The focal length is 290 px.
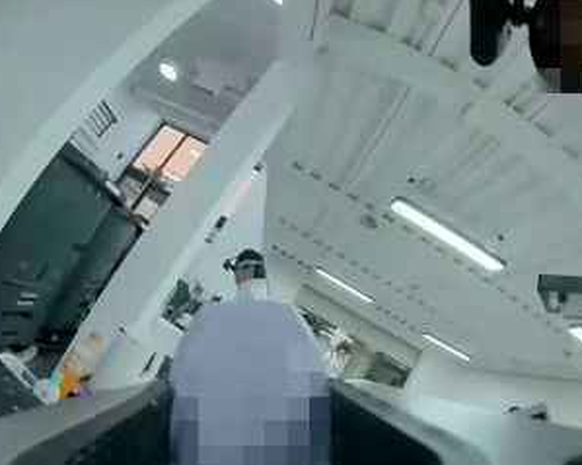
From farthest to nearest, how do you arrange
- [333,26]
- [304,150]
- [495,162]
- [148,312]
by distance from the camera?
[304,150] → [495,162] → [333,26] → [148,312]

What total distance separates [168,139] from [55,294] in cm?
598.7

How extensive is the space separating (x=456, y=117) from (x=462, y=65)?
0.400 metres

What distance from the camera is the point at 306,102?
95.11 inches

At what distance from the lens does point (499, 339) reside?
14.238 feet

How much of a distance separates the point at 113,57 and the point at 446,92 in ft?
5.464

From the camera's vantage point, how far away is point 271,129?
66.71 inches

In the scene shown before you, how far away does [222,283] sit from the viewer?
17.763 ft

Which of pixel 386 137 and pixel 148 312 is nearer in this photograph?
pixel 148 312

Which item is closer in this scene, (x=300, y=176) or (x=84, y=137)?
(x=300, y=176)

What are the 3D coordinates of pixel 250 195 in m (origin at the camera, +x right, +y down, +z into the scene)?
(-0.827, -0.763, 5.937)

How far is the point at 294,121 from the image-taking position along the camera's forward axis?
2.691 m

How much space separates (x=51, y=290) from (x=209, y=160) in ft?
3.343

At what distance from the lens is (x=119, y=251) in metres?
1.746

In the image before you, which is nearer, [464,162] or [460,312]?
[464,162]

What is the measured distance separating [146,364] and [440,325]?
5022 millimetres

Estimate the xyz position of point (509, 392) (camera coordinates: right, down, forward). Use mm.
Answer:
(4044, 2825, 4405)

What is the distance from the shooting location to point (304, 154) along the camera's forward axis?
10.110 feet

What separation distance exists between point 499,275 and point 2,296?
4.069 m

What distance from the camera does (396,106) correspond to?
2.020 metres

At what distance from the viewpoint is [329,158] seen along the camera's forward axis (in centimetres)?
294.3

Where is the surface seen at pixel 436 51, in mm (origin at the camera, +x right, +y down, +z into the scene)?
(878, -1056, 1522)

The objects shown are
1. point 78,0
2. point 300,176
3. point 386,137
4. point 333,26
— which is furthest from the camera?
point 300,176
